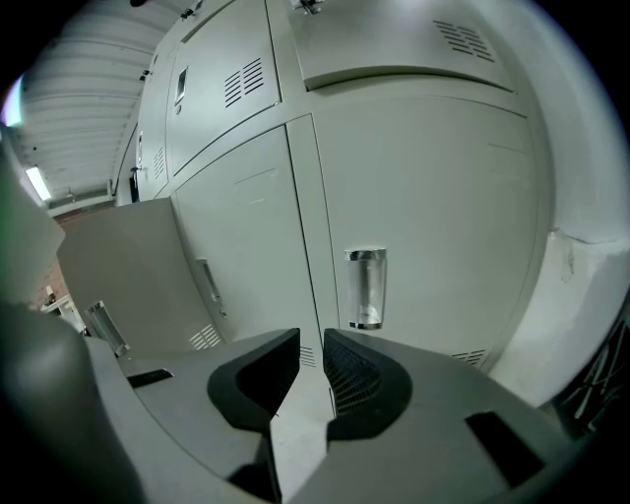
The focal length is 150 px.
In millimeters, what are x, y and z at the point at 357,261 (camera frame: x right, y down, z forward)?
(48, 5, 153)

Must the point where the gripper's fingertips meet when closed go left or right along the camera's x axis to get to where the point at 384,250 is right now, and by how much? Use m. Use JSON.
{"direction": "right", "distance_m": 0.080}

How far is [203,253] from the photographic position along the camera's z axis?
246 mm

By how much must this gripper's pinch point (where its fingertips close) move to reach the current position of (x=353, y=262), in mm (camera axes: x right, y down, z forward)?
(51, -47, 49)

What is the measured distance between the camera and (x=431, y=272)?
131 millimetres

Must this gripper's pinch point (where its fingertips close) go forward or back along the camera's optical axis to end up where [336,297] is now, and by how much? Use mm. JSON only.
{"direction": "forward", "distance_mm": 73}

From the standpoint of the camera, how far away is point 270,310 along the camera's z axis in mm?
229

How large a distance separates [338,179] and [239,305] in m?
0.262

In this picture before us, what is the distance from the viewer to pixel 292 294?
0.201 meters

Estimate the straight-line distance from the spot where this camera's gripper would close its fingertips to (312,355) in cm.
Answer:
17.7

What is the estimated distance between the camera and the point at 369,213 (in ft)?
0.445

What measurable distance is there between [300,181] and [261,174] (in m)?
0.053

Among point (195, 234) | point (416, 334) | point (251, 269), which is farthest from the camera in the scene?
point (195, 234)

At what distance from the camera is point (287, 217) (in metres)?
0.165

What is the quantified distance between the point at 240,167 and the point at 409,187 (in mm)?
195

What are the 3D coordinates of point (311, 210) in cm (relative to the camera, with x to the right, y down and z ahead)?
(-0.1, -4.9, 15.4)

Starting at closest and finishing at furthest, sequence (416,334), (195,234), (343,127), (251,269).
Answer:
(343,127) < (416,334) < (251,269) < (195,234)

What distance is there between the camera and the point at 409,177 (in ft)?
0.369

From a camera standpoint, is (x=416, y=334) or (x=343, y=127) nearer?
(x=343, y=127)

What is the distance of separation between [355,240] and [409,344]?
162mm

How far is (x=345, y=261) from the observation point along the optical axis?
0.159 metres

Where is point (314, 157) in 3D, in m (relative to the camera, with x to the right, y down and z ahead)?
(0.002, -0.100, 0.135)

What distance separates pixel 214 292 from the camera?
27.6cm

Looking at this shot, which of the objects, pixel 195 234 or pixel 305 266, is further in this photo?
pixel 195 234

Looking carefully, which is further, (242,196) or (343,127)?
(242,196)

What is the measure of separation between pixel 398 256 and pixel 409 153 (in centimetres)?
10.0
